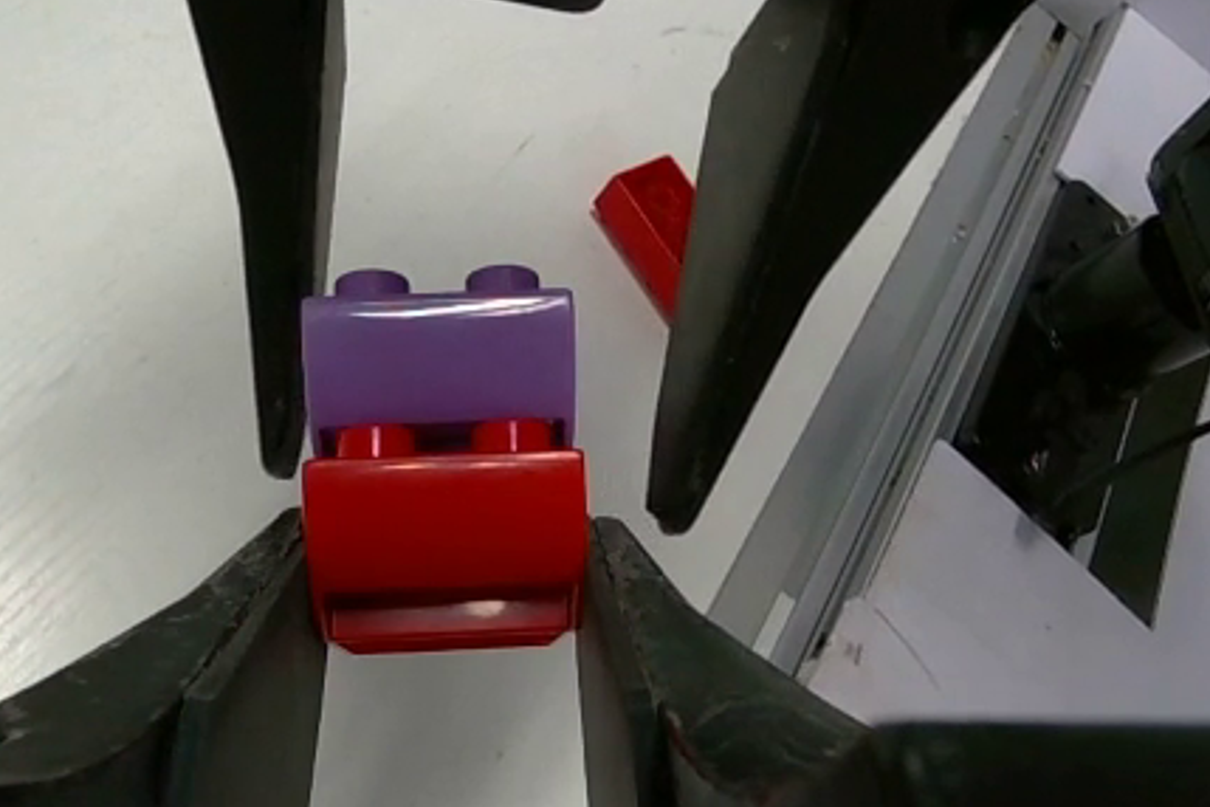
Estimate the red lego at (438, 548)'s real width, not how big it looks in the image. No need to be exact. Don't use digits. Three centimetres
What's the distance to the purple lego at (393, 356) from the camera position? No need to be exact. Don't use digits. Thirteen centimetres
